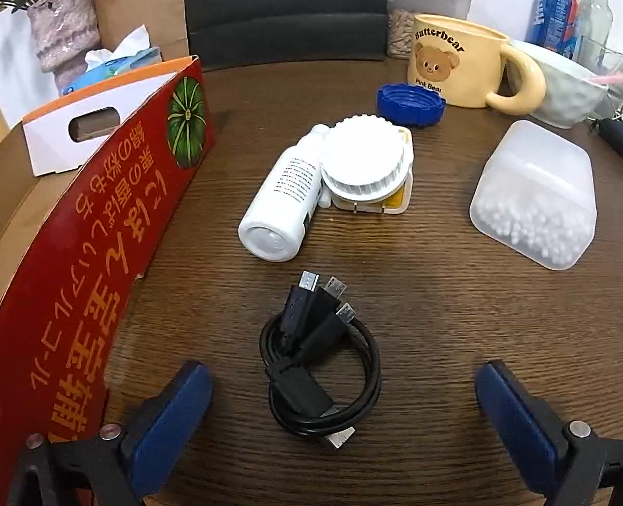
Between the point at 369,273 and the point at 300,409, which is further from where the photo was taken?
the point at 369,273

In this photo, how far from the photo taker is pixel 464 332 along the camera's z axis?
11.8cm

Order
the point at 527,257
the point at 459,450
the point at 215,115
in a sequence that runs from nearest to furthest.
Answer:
the point at 459,450 → the point at 527,257 → the point at 215,115

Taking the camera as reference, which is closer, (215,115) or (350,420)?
(350,420)

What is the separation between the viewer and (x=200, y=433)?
3.99 inches

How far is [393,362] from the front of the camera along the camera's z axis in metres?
0.114

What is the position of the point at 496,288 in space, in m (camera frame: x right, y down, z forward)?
(0.085, 0.016, 0.130)

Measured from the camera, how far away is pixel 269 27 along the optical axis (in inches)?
12.67

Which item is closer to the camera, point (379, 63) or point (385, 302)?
point (385, 302)

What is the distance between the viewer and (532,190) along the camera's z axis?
12.1 cm

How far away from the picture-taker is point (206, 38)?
334 mm

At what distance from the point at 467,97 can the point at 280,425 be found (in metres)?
0.290

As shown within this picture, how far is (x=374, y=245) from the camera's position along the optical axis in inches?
5.95

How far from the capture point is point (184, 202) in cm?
18.5

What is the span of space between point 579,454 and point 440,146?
20.8 cm

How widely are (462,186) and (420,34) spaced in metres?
0.165

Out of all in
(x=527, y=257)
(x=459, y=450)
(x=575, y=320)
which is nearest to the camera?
(x=459, y=450)

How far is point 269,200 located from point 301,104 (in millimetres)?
163

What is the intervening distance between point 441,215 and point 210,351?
133 millimetres

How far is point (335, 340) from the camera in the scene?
4.78 inches

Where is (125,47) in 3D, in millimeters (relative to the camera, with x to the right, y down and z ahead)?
(-293, -314, 351)

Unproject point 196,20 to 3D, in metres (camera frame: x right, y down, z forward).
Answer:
(-0.158, -0.302, 0.314)

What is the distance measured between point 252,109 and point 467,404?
0.271 meters
